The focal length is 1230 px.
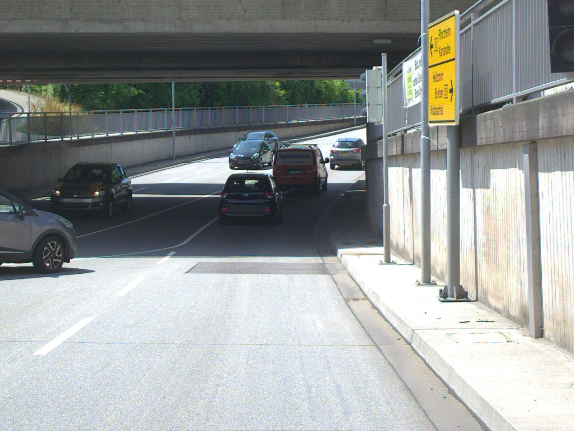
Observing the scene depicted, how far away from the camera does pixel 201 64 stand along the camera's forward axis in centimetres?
3959

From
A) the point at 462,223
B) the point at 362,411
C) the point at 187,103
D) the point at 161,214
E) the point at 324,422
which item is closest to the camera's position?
the point at 324,422

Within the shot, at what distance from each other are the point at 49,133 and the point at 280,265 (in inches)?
1251

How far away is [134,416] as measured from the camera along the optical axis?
8.29 m

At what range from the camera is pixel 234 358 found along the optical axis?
444 inches

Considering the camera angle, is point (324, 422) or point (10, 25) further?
point (10, 25)

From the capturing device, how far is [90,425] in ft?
26.2

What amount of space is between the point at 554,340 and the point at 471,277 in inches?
176

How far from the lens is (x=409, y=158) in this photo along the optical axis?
73.3 ft

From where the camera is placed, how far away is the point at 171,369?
10.5 metres

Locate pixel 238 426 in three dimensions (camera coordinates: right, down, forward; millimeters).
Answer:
(-315, 1365, 7996)

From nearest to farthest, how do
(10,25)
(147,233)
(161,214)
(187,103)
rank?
(10,25) → (147,233) → (161,214) → (187,103)

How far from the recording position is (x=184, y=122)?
71767mm

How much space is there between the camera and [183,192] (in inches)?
1964

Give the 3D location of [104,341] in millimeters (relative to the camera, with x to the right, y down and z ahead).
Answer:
(-1811, 1246, 12219)

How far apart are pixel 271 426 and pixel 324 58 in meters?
32.9

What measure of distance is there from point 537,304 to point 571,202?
1823 millimetres

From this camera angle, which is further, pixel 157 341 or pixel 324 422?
pixel 157 341

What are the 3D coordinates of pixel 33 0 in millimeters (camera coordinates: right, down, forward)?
(-5856, -4930, 28367)

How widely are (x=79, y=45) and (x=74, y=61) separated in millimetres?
6233

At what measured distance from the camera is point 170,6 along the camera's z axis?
28898mm

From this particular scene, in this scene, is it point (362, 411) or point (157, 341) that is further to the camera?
point (157, 341)

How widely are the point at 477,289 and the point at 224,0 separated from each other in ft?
50.7
